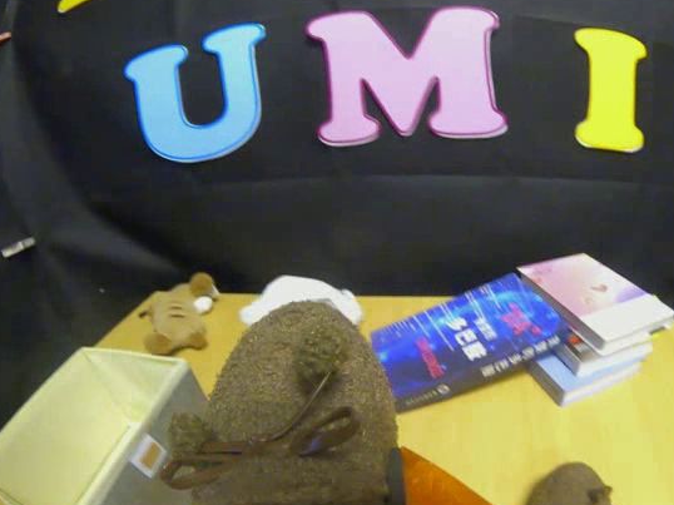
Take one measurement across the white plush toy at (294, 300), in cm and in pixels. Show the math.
True span ~ 16.3 cm
Edge pixels: (256, 300), (355, 300)
Apparent span = 355 - 256 = 99 px
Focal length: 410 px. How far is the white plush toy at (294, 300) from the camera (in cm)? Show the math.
Distance = focal length * true span / apparent span = 410 * 16.3 / 99 = 67.5 cm
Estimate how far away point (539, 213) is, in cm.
81.2
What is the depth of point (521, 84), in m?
0.665
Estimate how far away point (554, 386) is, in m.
0.525
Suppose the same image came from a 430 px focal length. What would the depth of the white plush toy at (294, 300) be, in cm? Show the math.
Distance = focal length * true span / apparent span = 430 * 16.3 / 99 = 70.8 cm
